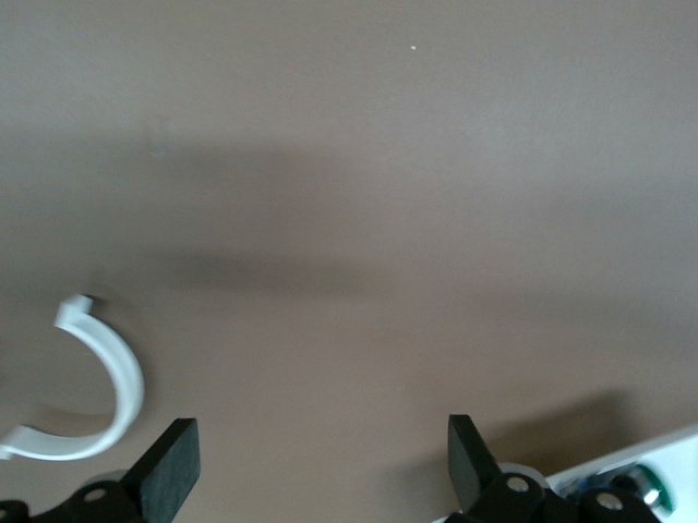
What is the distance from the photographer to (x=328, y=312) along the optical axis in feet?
1.29

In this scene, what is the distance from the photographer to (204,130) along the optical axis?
1.133 feet

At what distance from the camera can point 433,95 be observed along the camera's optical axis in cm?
33.8

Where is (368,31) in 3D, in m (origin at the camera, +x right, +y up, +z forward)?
(0.012, 0.181, 0.324)

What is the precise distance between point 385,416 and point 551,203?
0.847 ft

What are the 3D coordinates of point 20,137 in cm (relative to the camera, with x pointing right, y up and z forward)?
(-27.5, 10.6, 34.6)

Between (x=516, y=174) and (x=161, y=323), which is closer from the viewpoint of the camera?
(x=516, y=174)

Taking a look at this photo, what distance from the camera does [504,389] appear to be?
0.42 meters

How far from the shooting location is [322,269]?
0.38 meters

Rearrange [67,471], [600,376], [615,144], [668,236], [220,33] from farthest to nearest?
[67,471] → [600,376] → [668,236] → [615,144] → [220,33]

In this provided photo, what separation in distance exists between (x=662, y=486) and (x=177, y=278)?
440mm

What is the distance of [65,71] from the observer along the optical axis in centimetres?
33.1

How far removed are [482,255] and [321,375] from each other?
19.1cm

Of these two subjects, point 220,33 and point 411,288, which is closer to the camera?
point 220,33

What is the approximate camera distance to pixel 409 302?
0.39m

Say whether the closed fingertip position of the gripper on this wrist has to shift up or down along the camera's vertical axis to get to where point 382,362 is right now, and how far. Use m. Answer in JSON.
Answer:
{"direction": "down", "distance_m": 0.031}

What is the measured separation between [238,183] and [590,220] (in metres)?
0.31

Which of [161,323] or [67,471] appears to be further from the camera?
[67,471]

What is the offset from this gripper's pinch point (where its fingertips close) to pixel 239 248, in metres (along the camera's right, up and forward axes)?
(-0.090, 0.078, 0.212)

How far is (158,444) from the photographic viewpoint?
0.423 feet

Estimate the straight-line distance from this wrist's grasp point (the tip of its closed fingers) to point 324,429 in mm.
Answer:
290

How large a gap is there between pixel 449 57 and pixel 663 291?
0.948 ft

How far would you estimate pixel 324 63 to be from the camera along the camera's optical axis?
0.33 meters

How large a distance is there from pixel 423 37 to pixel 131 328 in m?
0.36

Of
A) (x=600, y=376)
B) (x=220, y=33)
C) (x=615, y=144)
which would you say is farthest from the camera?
(x=600, y=376)

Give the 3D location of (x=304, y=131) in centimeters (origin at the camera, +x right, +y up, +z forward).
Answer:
(-3.9, 11.1, 34.6)

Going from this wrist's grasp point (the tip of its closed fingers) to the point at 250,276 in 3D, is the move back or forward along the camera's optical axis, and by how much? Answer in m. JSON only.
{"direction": "forward", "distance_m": 0.219}
